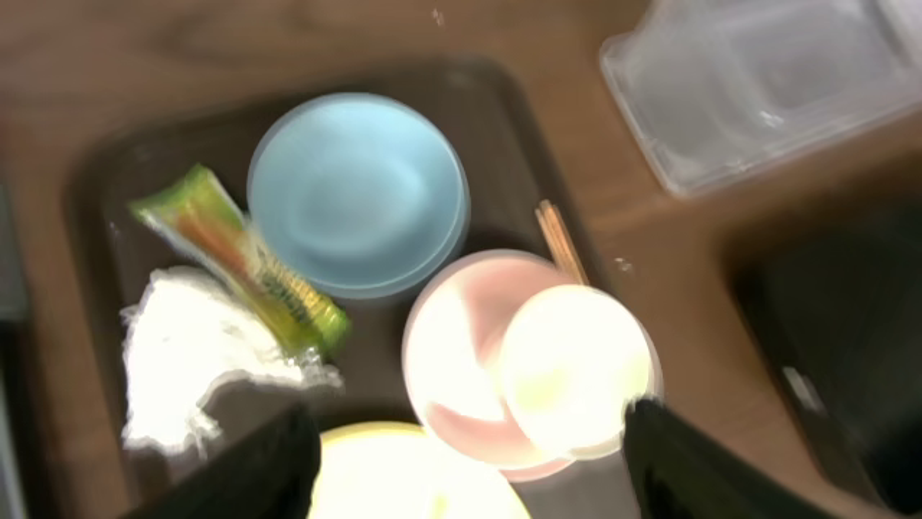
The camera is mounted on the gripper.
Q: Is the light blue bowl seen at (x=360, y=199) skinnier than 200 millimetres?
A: yes
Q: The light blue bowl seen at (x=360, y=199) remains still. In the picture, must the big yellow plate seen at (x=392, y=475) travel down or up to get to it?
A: up
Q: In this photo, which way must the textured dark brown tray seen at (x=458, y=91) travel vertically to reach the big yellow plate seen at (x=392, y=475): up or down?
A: down
